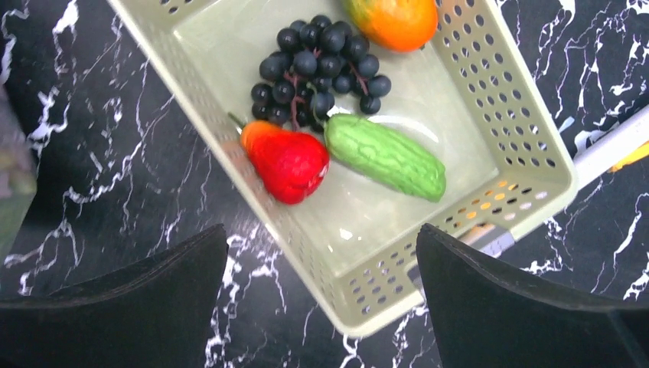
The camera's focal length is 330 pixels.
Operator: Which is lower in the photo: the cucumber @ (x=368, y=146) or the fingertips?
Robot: the fingertips
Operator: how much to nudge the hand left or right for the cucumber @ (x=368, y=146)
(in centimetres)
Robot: right: 4
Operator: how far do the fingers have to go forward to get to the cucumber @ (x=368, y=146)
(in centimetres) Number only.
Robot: 10
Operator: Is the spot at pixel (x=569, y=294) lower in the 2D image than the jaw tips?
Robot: yes
